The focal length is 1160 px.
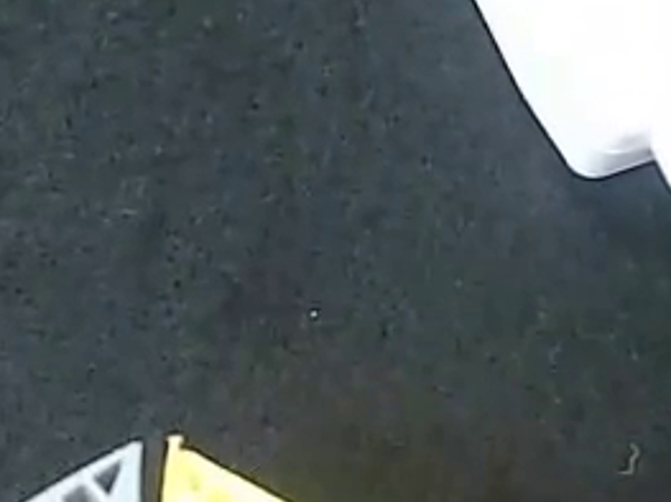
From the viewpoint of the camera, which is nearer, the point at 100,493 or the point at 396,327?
the point at 100,493

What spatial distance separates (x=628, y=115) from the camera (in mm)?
159

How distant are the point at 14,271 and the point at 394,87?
0.063 metres

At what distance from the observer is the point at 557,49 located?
16.3 centimetres

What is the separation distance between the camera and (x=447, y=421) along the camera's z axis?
162 millimetres

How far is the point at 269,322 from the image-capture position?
6.45 inches

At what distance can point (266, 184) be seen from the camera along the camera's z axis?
0.170m

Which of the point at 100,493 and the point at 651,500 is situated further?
the point at 651,500

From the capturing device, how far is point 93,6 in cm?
17.6

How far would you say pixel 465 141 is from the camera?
17.5 cm

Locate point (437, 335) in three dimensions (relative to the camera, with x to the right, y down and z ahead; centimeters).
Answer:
(1.4, 1.2, 16.5)

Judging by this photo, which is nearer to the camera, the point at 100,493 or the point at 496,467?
the point at 100,493

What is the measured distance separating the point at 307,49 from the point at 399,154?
2.2cm

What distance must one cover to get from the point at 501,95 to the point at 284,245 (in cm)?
4.0

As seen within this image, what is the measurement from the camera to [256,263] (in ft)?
0.546

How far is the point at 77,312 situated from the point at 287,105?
0.144ft

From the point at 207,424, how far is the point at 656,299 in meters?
0.066

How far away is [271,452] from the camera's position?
0.519ft

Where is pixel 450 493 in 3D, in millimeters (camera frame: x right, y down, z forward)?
(15, 33, 159)

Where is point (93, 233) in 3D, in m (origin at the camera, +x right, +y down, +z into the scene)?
(-0.035, -0.003, 0.166)

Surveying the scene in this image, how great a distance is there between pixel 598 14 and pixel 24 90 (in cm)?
8.2
